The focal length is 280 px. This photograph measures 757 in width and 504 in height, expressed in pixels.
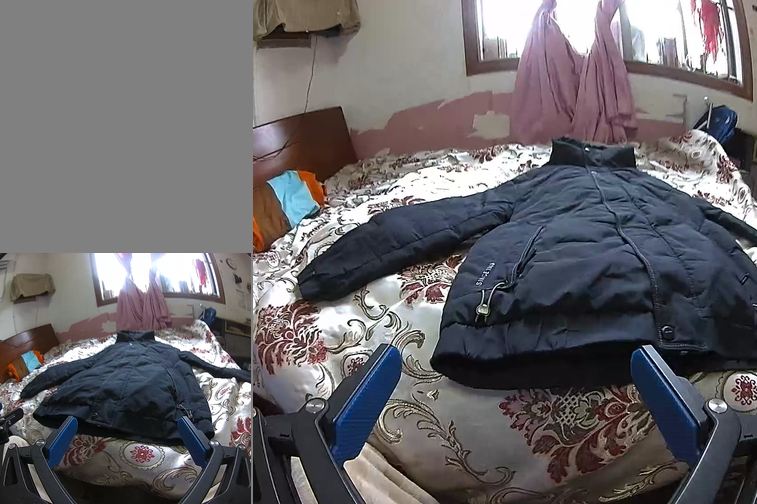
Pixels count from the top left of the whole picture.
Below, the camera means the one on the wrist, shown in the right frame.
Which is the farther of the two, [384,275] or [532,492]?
[384,275]

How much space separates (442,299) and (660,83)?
5.309ft

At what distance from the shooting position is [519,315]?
0.869 ft

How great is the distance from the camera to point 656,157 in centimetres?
116.4

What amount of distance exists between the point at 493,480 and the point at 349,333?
10.86 inches

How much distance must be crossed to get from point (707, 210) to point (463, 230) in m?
0.563

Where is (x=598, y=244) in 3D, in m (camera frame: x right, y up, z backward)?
(0.123, 0.012, -0.353)

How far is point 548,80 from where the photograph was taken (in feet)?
4.102

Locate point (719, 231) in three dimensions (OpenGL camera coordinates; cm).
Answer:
(44.1, 5.0, -44.7)

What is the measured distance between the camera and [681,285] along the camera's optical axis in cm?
26.5

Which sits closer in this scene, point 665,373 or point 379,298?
point 665,373

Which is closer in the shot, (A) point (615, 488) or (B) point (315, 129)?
(A) point (615, 488)

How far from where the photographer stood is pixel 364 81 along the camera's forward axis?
139.3 cm

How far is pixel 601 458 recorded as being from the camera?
19.8cm

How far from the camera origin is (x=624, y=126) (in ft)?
4.278

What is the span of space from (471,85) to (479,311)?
1.509 metres

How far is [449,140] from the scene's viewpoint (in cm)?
156.0
